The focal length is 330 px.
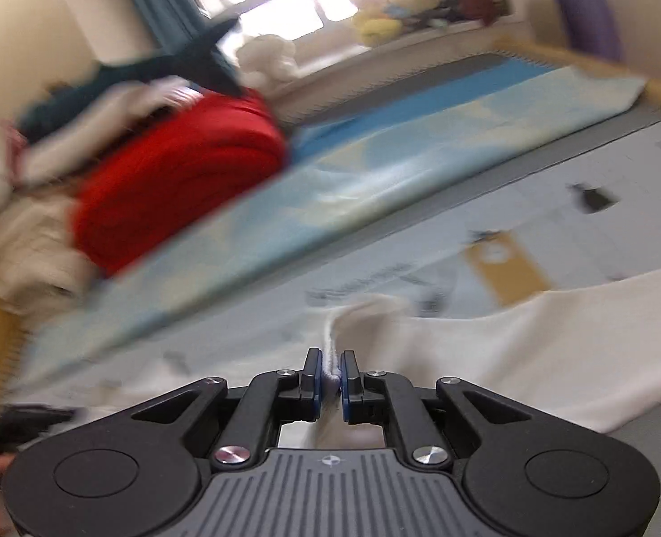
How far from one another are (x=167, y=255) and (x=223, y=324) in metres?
0.347

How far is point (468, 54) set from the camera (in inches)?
36.66

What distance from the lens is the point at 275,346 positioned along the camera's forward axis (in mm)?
368

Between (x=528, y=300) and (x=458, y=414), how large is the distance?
250 mm

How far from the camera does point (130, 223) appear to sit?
0.679 metres

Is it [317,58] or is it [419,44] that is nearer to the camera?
[419,44]

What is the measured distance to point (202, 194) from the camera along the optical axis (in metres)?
0.676

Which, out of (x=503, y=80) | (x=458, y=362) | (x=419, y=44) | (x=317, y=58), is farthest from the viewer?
(x=317, y=58)

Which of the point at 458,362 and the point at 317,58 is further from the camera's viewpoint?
the point at 317,58

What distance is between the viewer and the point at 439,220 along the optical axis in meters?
0.404

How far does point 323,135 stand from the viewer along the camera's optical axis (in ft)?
2.486

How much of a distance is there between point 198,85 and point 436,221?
2.274ft

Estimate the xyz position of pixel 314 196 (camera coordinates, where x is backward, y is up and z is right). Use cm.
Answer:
(-58.2, 12.6, -2.8)

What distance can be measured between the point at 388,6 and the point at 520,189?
0.980 meters

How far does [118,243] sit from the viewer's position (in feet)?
2.328

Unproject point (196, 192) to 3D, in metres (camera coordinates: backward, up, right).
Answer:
(-0.669, 0.163, -0.287)

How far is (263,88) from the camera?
1013 mm

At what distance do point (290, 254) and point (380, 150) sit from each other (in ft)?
0.908

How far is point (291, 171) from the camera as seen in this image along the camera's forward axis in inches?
26.59

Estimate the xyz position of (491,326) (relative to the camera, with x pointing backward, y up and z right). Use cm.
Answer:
(-26.9, -5.1, 14.2)

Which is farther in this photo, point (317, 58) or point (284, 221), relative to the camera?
point (317, 58)

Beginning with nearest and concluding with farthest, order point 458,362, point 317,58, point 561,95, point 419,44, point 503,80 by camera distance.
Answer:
1. point 458,362
2. point 561,95
3. point 503,80
4. point 419,44
5. point 317,58

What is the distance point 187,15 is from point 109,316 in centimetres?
153.1
